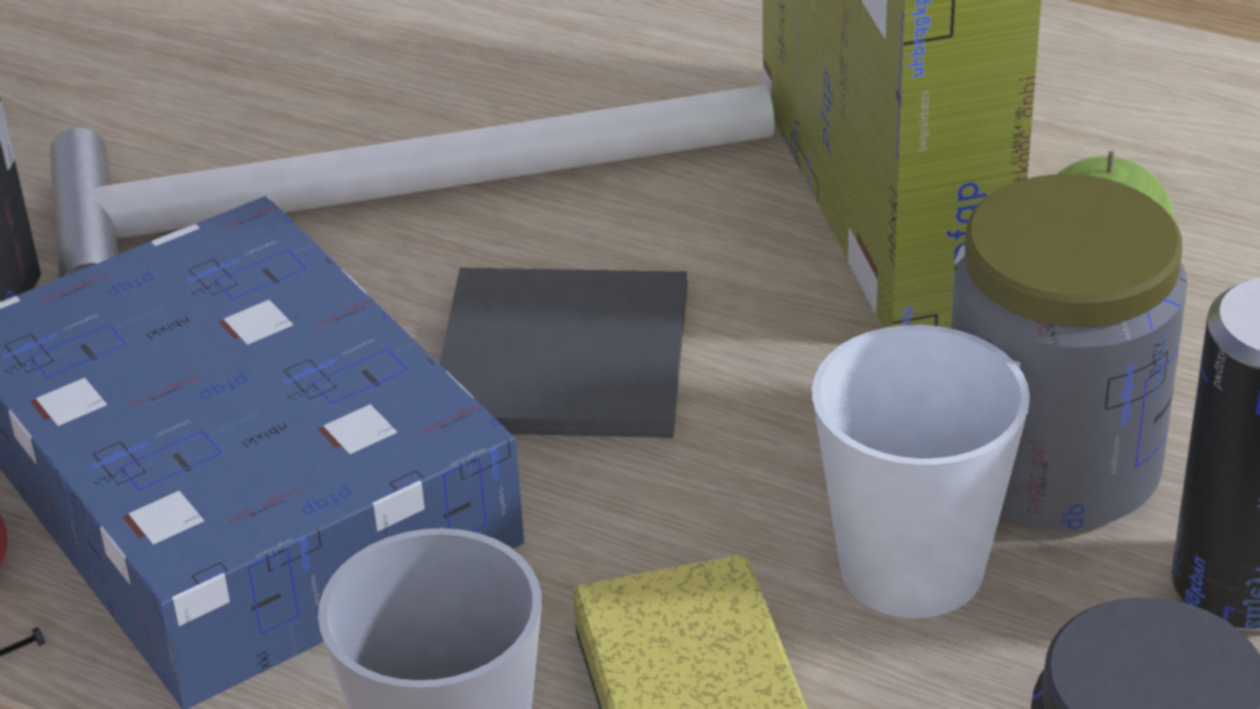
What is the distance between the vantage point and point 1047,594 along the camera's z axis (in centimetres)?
97.1

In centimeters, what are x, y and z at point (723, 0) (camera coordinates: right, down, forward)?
(4.9, -18.5, 131.7)

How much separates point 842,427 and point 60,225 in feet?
1.296

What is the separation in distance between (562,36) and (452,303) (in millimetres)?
236

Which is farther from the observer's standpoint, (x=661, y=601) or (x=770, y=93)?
(x=770, y=93)

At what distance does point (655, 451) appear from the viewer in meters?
1.043

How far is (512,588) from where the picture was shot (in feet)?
2.870

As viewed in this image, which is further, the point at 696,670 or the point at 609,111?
the point at 609,111

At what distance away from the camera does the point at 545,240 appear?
1.159m

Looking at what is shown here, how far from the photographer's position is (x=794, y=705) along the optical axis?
898 mm

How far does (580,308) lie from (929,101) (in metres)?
0.187

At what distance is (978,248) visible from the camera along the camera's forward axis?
3.108 ft

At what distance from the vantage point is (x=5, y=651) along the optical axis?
961 mm

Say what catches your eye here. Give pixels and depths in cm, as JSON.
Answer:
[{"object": "tile", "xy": [570, 349], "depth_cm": 108.3}, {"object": "hammer", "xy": [378, 167], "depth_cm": 117.2}]

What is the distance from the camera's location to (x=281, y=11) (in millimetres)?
1324

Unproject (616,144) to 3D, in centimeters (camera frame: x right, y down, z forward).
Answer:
(-0.6, -9.9, 119.0)

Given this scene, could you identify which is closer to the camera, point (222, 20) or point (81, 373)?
point (81, 373)

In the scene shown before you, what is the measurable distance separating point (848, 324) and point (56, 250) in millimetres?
368
